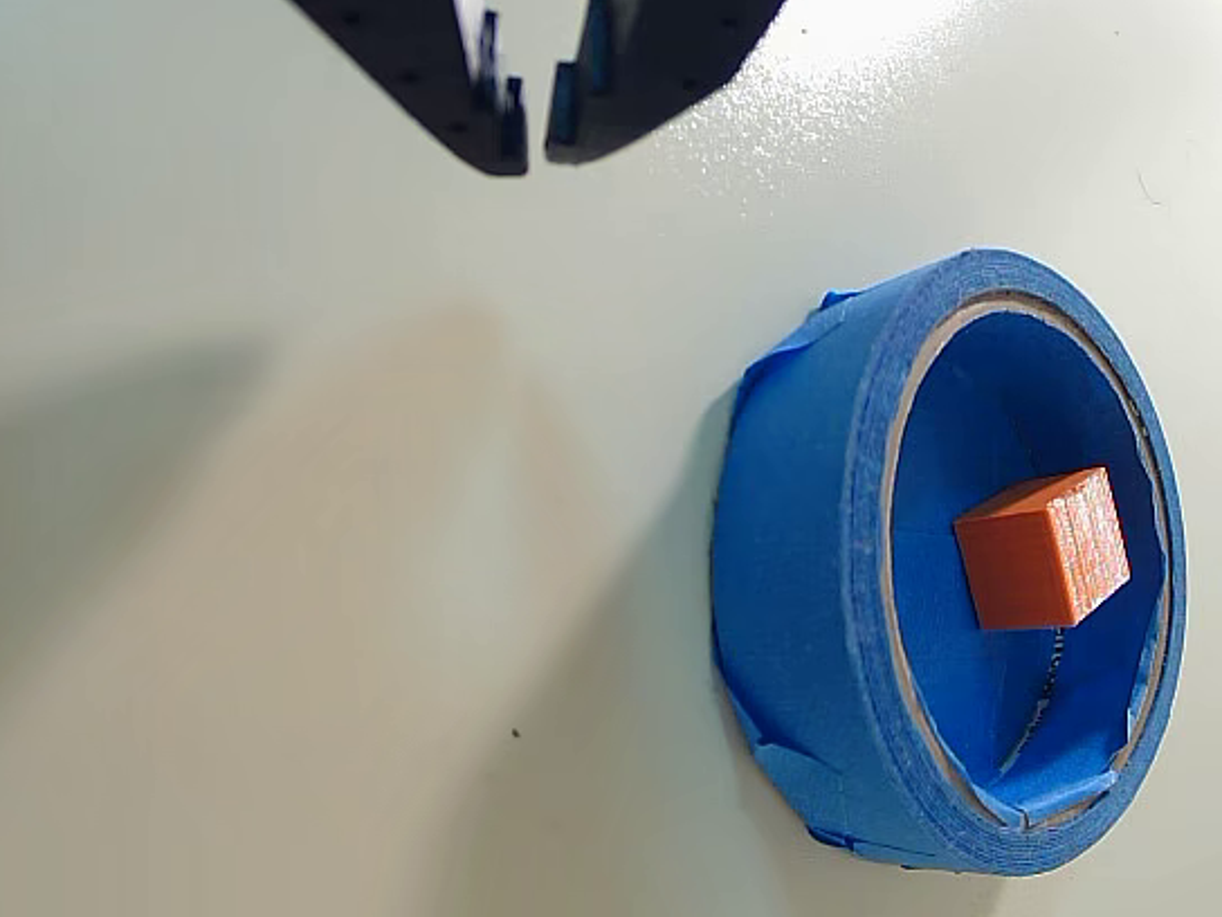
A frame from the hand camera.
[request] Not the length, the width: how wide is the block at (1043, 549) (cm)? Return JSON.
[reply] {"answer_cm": 1.5}
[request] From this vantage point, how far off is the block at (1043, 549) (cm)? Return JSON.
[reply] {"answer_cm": 17.9}
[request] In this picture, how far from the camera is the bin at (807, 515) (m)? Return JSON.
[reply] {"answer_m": 0.161}
